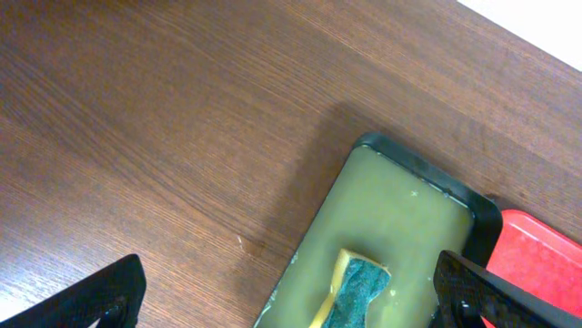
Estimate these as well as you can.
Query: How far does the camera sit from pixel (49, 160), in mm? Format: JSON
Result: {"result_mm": 316}
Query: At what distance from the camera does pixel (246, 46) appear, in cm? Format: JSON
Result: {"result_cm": 36.5}
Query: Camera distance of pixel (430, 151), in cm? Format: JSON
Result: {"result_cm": 37.1}
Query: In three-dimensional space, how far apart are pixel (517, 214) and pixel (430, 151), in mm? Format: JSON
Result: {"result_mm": 127}
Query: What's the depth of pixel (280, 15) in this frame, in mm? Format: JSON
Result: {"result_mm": 377}
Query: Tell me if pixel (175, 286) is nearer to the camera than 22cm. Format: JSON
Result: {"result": false}
